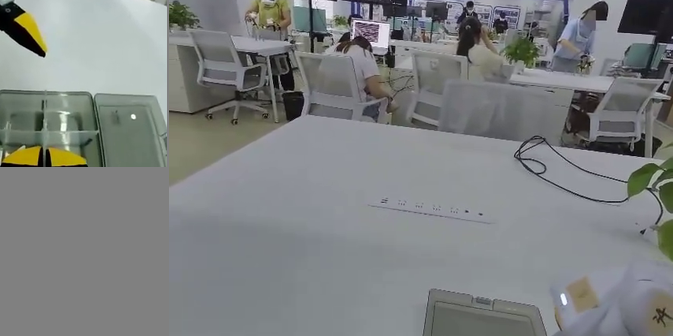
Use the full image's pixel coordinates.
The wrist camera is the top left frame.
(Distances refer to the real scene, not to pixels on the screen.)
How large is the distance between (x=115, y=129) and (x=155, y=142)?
69 mm

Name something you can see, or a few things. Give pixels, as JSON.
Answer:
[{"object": "clear divider", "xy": [44, 120]}]

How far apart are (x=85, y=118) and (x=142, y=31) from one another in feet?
1.20

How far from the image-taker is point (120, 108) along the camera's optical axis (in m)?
0.22

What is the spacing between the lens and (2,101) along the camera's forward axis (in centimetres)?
16.7

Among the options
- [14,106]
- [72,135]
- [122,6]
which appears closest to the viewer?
[72,135]

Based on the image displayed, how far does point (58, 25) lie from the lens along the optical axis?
0.36m

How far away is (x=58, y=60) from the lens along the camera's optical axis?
0.28 meters

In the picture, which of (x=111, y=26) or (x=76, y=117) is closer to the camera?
(x=76, y=117)

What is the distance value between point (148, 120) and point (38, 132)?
0.530 feet

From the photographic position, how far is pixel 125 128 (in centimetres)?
20.0

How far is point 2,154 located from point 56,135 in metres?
0.07

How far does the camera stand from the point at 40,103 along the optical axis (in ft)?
0.64

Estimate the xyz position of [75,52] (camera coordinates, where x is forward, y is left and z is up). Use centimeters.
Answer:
(31.0, 1.5, 6.1)

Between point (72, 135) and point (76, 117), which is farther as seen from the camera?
point (76, 117)

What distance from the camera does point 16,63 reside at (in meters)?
0.26

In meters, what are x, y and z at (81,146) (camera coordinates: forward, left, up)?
(0.195, 0.000, -0.083)

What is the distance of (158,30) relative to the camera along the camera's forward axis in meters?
0.49
